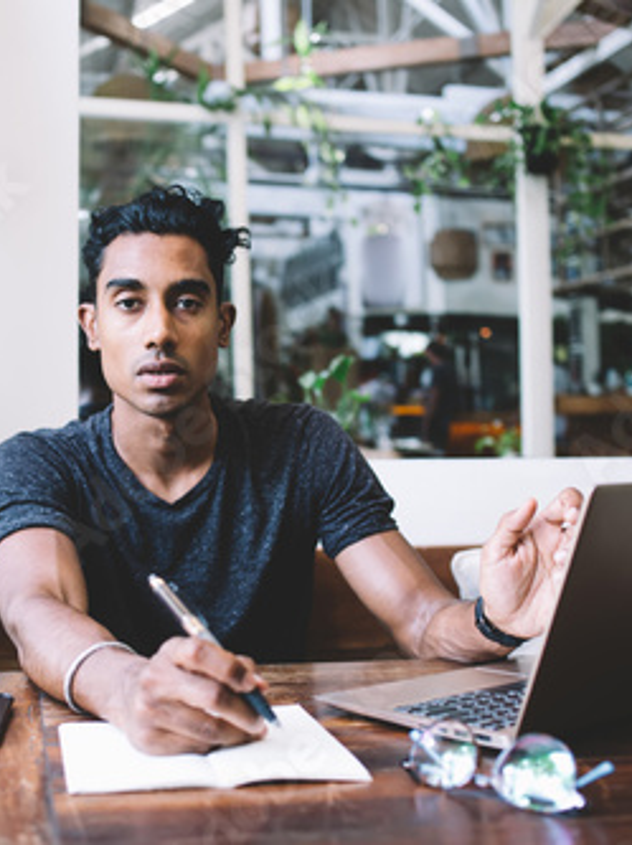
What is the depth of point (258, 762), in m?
0.79
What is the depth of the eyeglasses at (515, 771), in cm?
73.5
